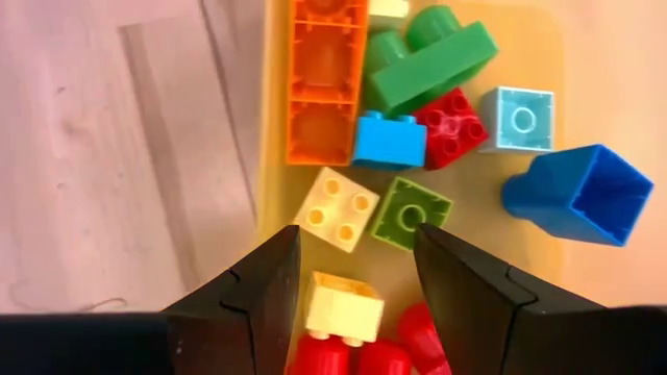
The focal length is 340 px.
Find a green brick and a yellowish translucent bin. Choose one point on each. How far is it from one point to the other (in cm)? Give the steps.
Green brick: at (413, 206), depth ≈ 16.6 cm
Yellowish translucent bin: at (526, 67), depth ≈ 20.3 cm
Gap across the image ≈ 11.3 cm
Depth gap = 20.3 - 16.6 = 3.7 cm
Distance = sqrt(gap across the image^2 + depth gap^2) = sqrt(11.3^2 + 3.7^2) = 11.9 cm
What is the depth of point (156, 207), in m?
0.174
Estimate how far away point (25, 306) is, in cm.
16.5
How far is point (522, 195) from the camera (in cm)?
17.2
